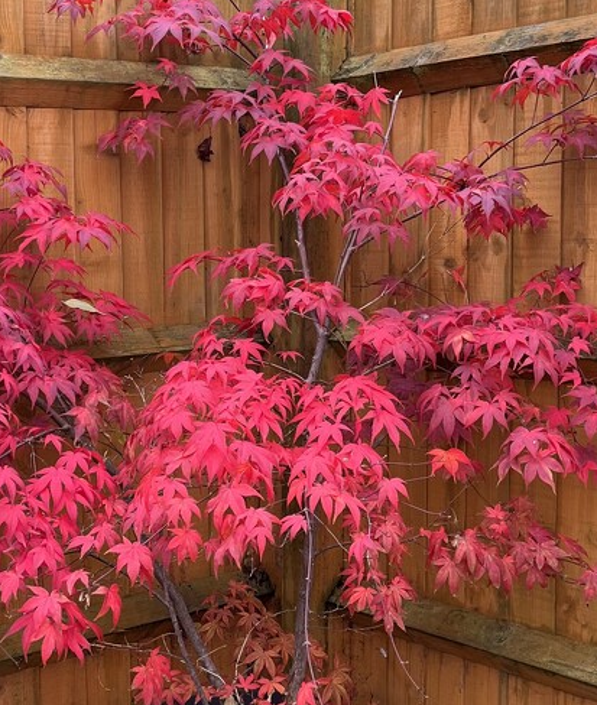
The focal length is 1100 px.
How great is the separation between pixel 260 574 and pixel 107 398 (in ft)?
3.61

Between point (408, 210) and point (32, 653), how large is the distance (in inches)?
60.4

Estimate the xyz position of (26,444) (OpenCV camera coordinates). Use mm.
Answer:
(-659, 222, 2634)

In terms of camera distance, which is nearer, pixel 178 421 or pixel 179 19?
pixel 178 421

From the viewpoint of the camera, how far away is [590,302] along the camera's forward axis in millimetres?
2670

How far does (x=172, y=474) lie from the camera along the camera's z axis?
242 cm

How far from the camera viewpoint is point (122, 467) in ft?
7.85

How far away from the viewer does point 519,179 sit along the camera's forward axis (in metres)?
2.62

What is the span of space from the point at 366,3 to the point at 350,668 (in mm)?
1979

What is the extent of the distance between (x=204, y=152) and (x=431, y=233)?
2.23ft

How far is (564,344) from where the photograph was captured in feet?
8.61

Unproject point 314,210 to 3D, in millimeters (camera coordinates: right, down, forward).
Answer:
(36, -330, 2533)

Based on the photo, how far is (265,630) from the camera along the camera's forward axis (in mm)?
2984

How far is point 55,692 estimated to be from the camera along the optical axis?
3013mm

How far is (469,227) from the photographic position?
2704mm

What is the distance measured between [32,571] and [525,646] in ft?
4.39

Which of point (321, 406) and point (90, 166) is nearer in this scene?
point (321, 406)

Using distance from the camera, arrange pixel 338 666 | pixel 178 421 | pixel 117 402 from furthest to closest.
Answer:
1. pixel 338 666
2. pixel 117 402
3. pixel 178 421

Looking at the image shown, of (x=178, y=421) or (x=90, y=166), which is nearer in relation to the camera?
(x=178, y=421)

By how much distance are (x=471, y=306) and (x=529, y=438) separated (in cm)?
37

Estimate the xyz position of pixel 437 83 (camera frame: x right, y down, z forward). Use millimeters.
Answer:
(368, -719, 2919)

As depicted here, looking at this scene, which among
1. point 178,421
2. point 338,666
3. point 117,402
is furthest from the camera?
point 338,666

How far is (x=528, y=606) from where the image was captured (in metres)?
2.91
